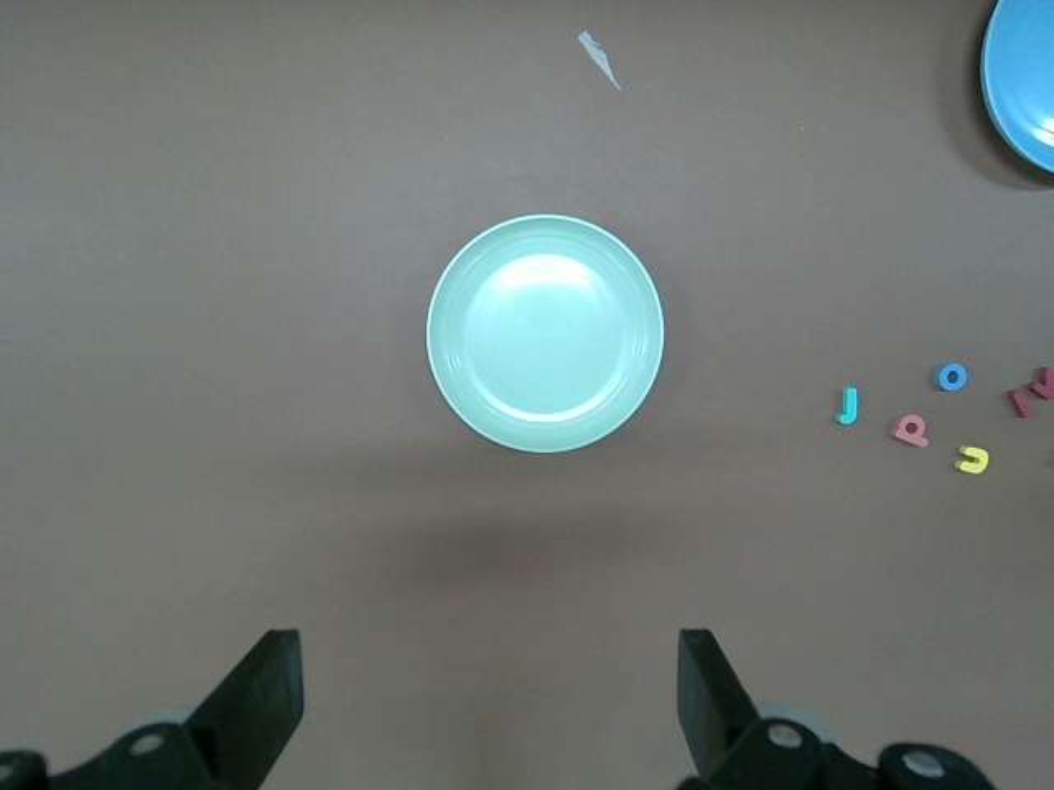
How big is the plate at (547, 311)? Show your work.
Real size ≈ 19.6 cm
Edge pixels: (545, 216), (545, 451)
Apparent size = 451 - 216 = 235 px
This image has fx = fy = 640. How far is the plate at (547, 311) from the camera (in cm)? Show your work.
Depth = focal length * real size / apparent size = 640 * 19.6 / 235 = 53.4 cm
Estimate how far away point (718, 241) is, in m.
0.551
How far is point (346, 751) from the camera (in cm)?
60.6
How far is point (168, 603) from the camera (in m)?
0.579
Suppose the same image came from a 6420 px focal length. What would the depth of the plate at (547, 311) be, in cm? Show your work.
Depth = focal length * real size / apparent size = 6420 * 19.6 / 235 = 535.5 cm
